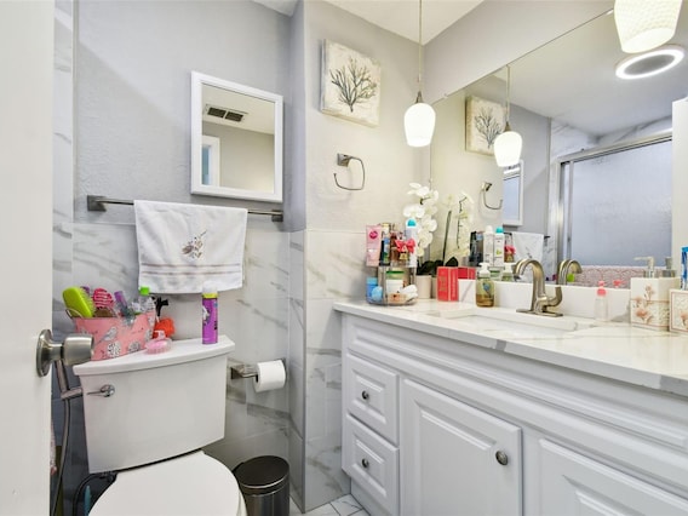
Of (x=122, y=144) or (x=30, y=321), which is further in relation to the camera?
(x=122, y=144)

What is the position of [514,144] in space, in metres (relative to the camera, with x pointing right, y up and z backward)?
(0.75, 0.50, -1.51)

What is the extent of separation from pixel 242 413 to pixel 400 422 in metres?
0.75

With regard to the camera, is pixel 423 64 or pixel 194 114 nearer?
pixel 194 114

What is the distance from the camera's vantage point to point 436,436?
106 centimetres

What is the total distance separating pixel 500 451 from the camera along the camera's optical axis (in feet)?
2.87

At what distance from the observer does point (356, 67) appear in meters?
1.67

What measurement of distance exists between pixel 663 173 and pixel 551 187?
0.34 m

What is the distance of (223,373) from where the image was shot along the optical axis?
4.20 ft

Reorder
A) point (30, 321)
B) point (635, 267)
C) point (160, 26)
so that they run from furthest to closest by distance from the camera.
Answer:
point (160, 26) → point (635, 267) → point (30, 321)

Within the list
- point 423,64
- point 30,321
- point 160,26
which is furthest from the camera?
point 423,64

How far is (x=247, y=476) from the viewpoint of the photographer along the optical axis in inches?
52.0

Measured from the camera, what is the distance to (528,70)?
4.84 feet

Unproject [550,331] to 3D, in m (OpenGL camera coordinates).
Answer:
(0.73, -0.26, -1.20)

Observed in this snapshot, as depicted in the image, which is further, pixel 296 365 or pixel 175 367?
pixel 296 365

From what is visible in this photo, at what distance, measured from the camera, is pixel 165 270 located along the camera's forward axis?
4.31 feet

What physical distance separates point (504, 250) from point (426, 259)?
45cm

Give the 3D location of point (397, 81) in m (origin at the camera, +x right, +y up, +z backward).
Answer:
(0.29, 0.96, -1.85)

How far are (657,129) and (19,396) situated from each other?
1638mm

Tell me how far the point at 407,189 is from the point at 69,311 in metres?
1.56

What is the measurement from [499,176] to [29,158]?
64.9 inches

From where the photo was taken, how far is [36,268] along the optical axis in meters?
0.47

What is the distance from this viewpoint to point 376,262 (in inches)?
63.3
